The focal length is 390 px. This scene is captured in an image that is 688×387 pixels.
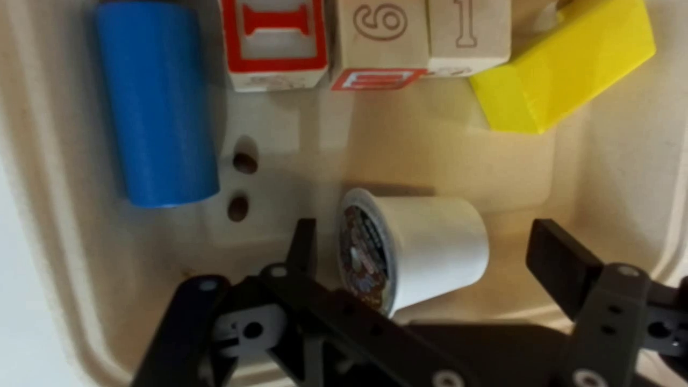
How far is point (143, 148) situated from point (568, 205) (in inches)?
7.50

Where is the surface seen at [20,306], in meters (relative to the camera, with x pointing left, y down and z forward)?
(0.125, 0.043, 0.151)

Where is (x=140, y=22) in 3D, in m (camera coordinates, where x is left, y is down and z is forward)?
(0.060, -0.050, 0.114)

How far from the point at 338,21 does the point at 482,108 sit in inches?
3.16

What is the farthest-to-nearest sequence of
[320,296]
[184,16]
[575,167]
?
[575,167] → [184,16] → [320,296]

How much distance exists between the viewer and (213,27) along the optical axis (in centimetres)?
13.9

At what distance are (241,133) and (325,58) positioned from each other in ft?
0.160

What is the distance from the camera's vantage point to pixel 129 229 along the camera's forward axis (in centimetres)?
13.6

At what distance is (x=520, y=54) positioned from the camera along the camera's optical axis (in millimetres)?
141

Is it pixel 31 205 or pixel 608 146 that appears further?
pixel 608 146

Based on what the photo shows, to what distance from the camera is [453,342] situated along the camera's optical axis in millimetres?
89

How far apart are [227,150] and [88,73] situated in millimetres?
50

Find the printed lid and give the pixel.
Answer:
(365, 252)

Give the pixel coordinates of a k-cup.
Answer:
(430, 247)

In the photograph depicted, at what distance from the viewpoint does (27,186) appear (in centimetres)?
10.4

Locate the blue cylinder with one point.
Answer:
(158, 107)

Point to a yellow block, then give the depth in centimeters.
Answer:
(564,70), 14.5 centimeters

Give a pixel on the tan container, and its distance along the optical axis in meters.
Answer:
(634, 177), 0.178 meters

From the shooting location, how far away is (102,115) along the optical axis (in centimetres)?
12.5

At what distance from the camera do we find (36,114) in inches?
4.09

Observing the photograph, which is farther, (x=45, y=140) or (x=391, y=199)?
(x=391, y=199)

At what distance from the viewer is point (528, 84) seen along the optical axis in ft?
0.464
